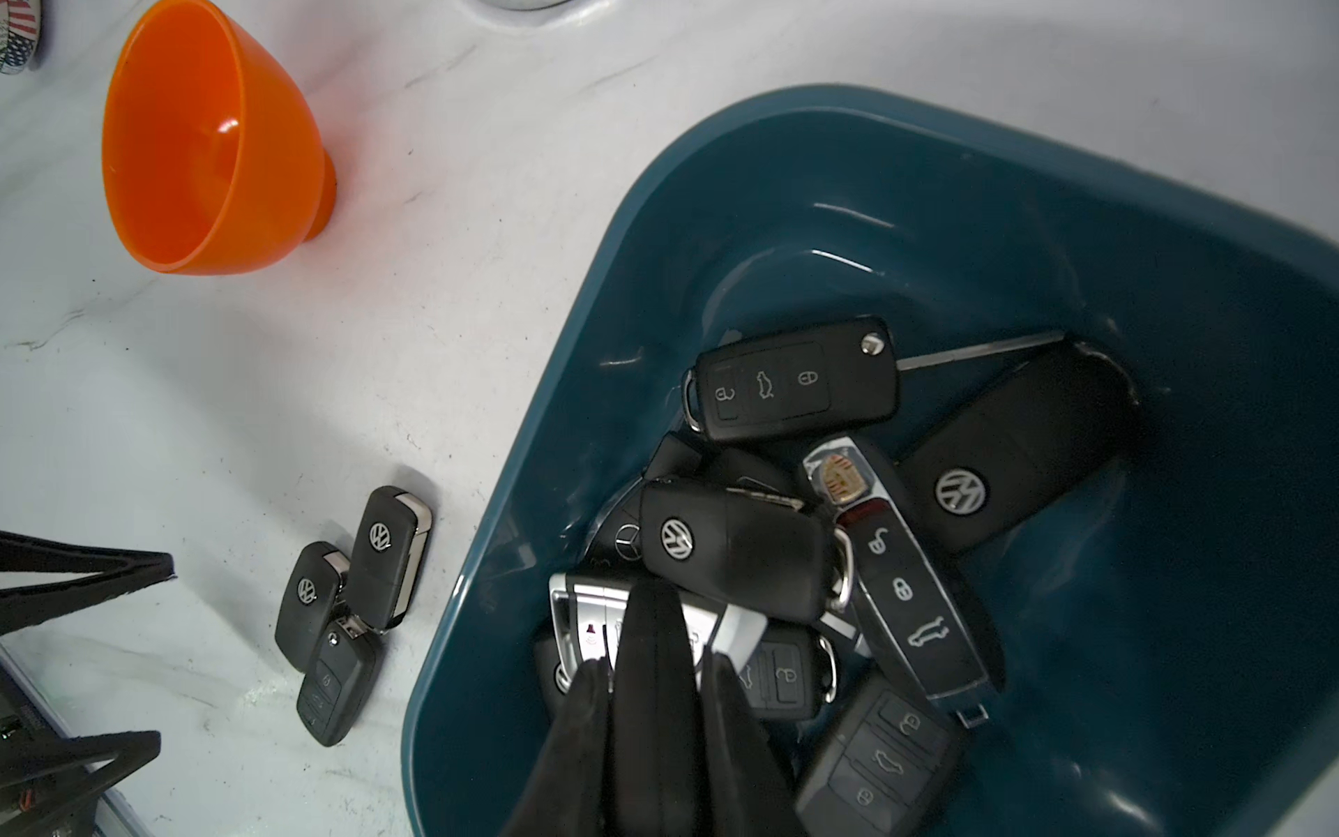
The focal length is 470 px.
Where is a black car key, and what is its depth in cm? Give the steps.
Pixel: (341, 672)
Edge pixels: (308, 668), (368, 693)
Apparent size = sqrt((368 - 308)**2 + (693 - 668)**2) = 65 px
Physical size ~ 3.5 cm
Distance from the camera = focal length * physical size / apparent size = 470 * 3.5 / 65 = 25.3 cm
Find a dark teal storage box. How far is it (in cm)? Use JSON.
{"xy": [834, 201], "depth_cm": 14.2}
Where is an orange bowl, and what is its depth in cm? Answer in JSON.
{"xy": [216, 161], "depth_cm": 25.0}
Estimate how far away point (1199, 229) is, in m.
0.083
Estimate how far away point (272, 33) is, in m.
0.269
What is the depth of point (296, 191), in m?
0.218
